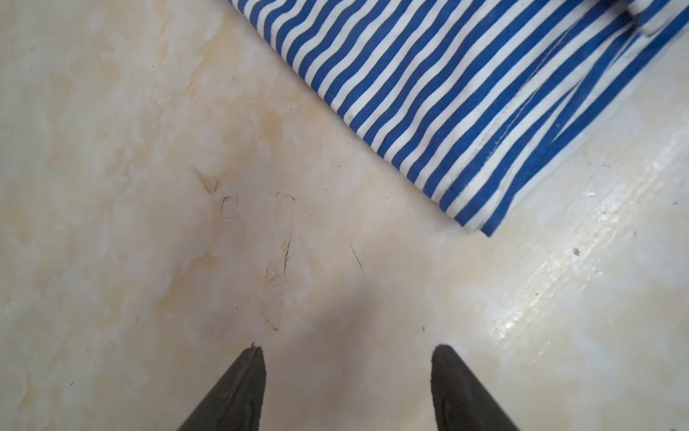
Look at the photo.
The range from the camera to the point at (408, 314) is 147 millimetres.
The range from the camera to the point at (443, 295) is 143 millimetres.
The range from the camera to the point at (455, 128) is 124 millimetres.
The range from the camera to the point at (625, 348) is 126 millimetres.
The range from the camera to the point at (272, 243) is 164 millimetres.
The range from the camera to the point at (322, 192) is 155 millimetres.
